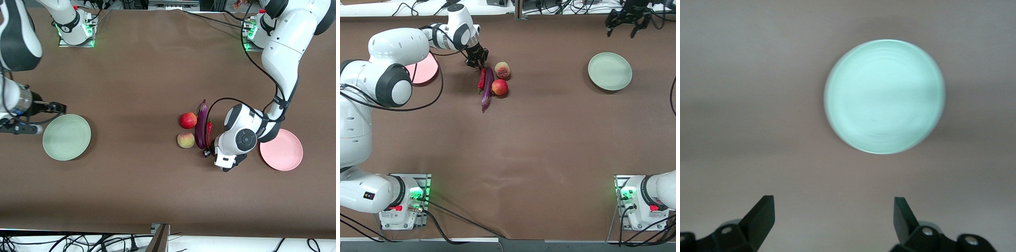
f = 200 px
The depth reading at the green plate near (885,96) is 16 inches.
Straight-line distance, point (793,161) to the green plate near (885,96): 10 inches.
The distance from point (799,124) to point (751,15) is 9 inches.
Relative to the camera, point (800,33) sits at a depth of 15 inches.
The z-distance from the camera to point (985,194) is 19 inches.
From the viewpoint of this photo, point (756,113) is 17 inches away.
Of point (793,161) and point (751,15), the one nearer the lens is point (751,15).
